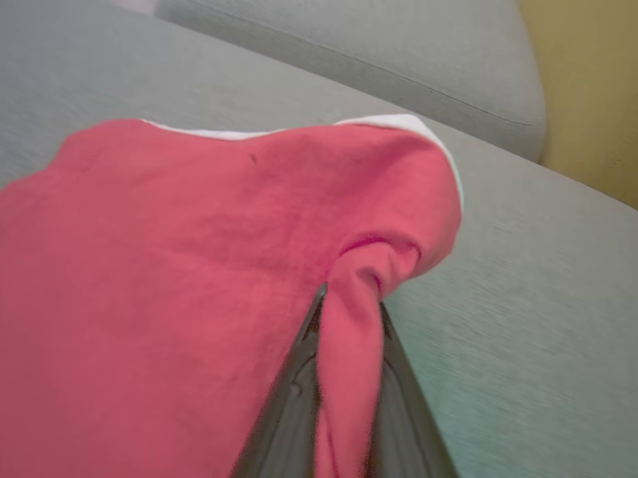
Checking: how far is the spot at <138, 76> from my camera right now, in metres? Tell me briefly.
In camera coordinates, the spot at <138, 76> has a depth of 0.244 metres.
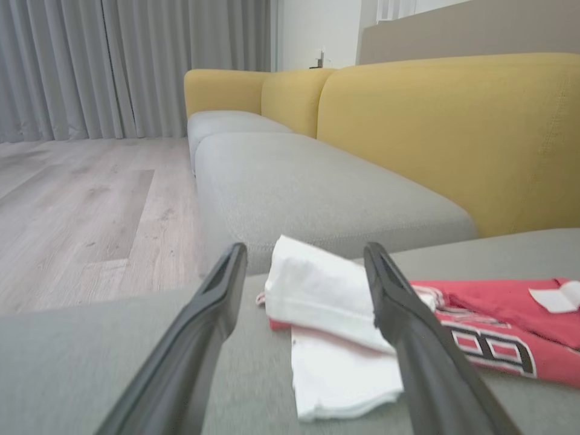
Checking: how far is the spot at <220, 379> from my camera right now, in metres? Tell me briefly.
In camera coordinates, the spot at <220, 379> has a depth of 0.208 metres.
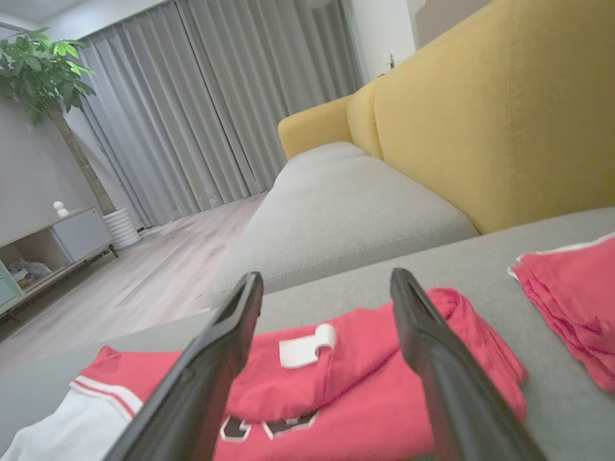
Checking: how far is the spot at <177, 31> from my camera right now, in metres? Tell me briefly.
In camera coordinates, the spot at <177, 31> has a depth of 3.336 metres.
